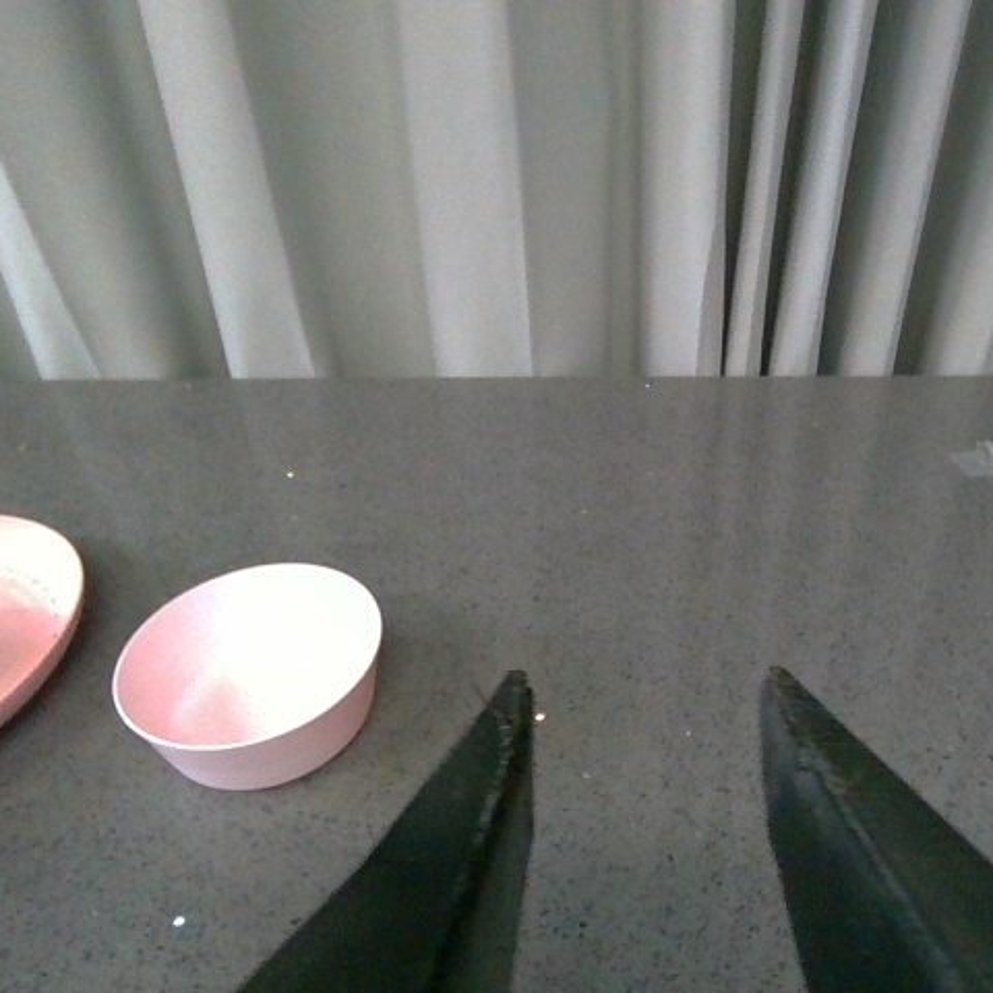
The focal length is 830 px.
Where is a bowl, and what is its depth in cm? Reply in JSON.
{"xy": [251, 675], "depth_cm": 41.7}
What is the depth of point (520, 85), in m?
0.58
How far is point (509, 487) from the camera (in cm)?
57.7
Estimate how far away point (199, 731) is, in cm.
38.8
